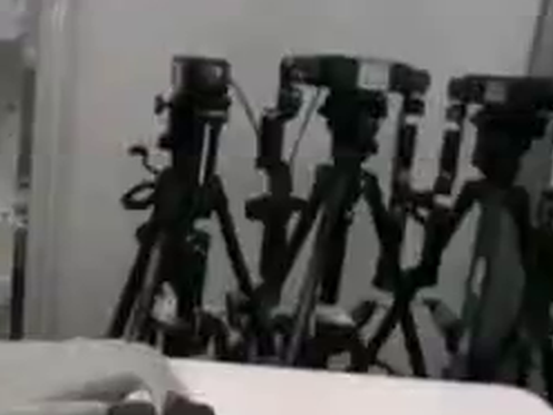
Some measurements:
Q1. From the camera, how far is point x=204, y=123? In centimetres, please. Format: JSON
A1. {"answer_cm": 103.0}

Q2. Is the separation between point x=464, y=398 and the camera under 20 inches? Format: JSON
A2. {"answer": false}

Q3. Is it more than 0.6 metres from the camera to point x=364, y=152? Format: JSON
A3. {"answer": true}

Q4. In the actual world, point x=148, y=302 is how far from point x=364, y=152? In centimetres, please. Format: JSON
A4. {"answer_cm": 43.0}

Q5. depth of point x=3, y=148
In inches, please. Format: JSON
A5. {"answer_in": 51.7}

